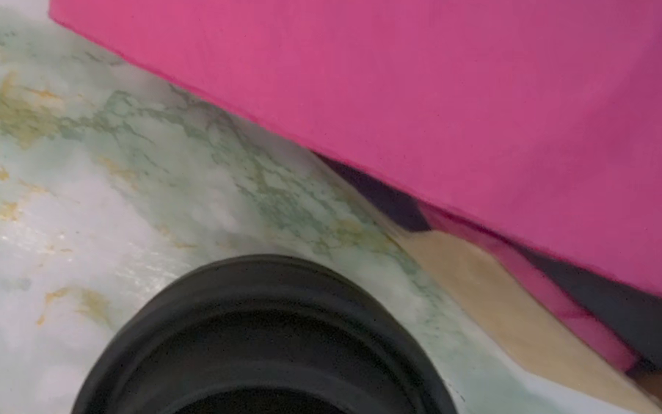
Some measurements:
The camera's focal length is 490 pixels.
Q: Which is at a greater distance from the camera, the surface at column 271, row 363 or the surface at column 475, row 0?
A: It would be the surface at column 475, row 0.
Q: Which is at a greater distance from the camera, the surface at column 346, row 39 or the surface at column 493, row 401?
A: It would be the surface at column 493, row 401.
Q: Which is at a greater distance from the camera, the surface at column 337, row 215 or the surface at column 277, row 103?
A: It would be the surface at column 337, row 215.
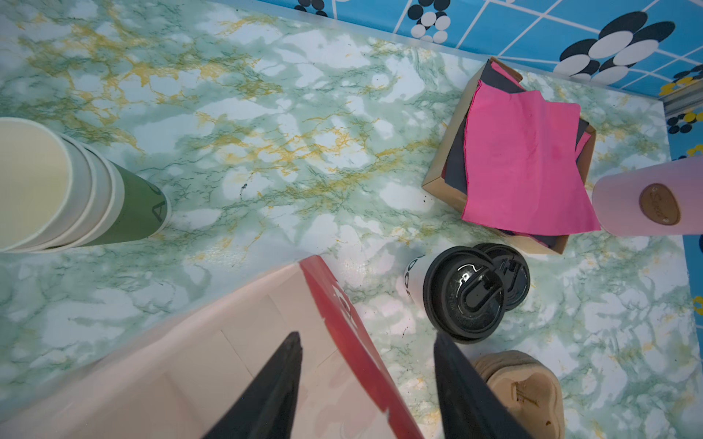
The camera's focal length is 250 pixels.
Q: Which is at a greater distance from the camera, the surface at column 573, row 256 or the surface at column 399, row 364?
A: It would be the surface at column 573, row 256.
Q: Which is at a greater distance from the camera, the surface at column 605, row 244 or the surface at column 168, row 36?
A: It would be the surface at column 605, row 244.
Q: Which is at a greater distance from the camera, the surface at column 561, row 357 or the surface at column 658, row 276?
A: It would be the surface at column 658, row 276.
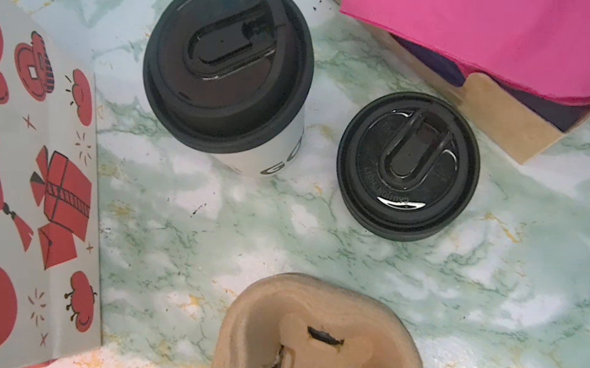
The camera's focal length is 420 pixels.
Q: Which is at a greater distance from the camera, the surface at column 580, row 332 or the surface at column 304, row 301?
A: It would be the surface at column 580, row 332.
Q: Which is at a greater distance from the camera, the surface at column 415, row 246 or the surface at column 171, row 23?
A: It would be the surface at column 415, row 246.
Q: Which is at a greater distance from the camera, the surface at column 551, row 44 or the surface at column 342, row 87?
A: It would be the surface at column 342, row 87.
